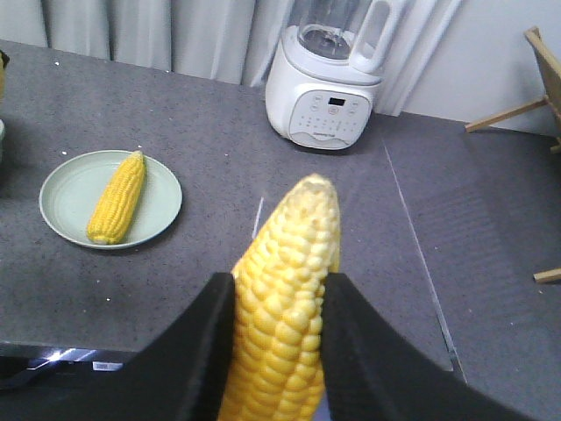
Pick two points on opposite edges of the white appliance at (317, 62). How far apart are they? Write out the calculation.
Real size ≈ 20.0 cm
Opposite edges: (277, 50), (380, 81)
Apparent size = √((380 − 277)² + (81 − 50)²) = 108 px
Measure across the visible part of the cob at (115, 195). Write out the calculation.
Real size ≈ 4.7 cm
Opposite edges: (104, 191), (135, 205)
Apparent size = √((135 − 104)² + (205 − 191)²) = 34 px
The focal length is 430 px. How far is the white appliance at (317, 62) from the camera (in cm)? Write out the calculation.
Depth = focal length × real size / apparent size = 430 × 20.0 / 108 = 79.6 cm
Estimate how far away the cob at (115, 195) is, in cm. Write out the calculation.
Depth = focal length × real size / apparent size = 430 × 4.7 / 34 = 59.4 cm
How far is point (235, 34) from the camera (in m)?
0.901
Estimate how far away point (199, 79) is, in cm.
96.2
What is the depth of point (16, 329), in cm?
50.9
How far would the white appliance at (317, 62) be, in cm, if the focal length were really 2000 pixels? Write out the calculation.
Depth = focal length × real size / apparent size = 2000 × 20.0 / 108 = 370.4 cm
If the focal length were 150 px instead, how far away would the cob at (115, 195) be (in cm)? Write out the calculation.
Depth = focal length × real size / apparent size = 150 × 4.7 / 34 = 20.7 cm
